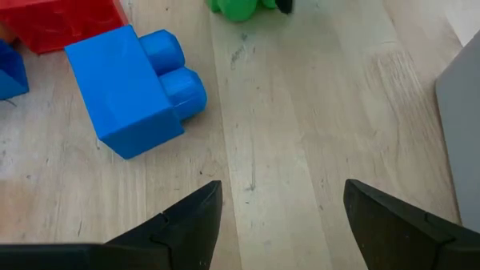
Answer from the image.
[request] What's the along-axis gap between the gripper tips and the blue block at (132, 92) (centimetres)?
[reply] 3.9 centimeters ahead.
[request] Estimate the left/right move needed to align the gripper with the blue block at (132, 92). Use centimetres.
[reply] Looks like 7.5 centimeters to the left.
[request] What forward advance puts the fingertips level with the red block at (68, 20) (centimetres)?
[reply] I'd say 8.5 centimeters.
